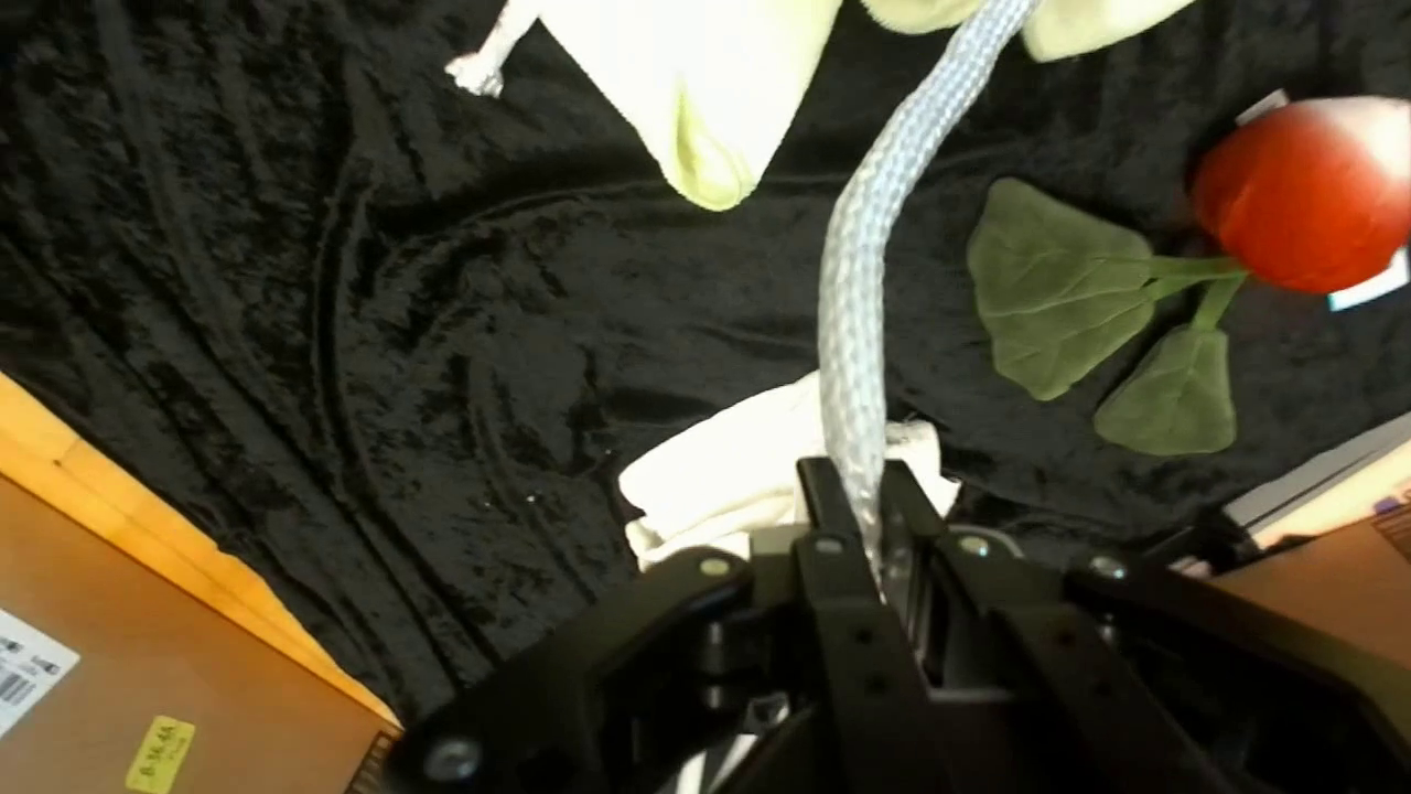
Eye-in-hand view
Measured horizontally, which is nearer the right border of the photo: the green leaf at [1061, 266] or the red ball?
the red ball

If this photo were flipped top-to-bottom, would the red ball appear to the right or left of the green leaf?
right

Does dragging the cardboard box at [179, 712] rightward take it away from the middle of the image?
no

